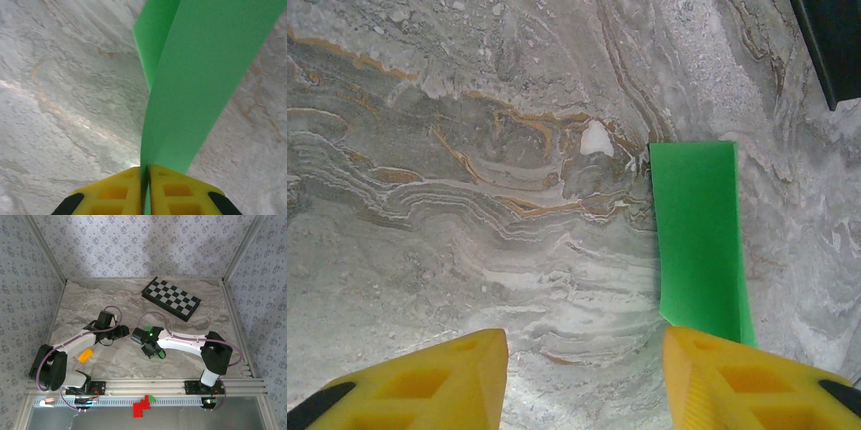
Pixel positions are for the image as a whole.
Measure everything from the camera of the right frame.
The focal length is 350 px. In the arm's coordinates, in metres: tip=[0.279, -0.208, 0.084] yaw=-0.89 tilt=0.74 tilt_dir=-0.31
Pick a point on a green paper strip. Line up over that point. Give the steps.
Green paper strip: pixel (698, 233)
Spot straight below the gripper: (482, 288)
Gap right in the image ≈ 0.125 m
Gap up in the image ≈ 0.016 m
Image right, in the arm's axes = (cos(yaw), sin(yaw)) = (cos(-0.89), sin(-0.89)) = (0.629, -0.777)
Image up, in the arm's axes = (-sin(yaw), cos(yaw)) = (0.777, 0.629)
Move = gap right · image right + gap up · image up = 0.125 · (0.629, -0.777) + 0.016 · (0.777, 0.629) = (0.091, -0.087) m
New position = tip + move = (0.279, -0.208) + (0.091, -0.087) = (0.370, -0.295) m
Length of the move = √(0.091² + (-0.087)²) = 0.126 m
Lined up to begin with (within 0.02 m)? 0.126 ≥ 0.02, so no
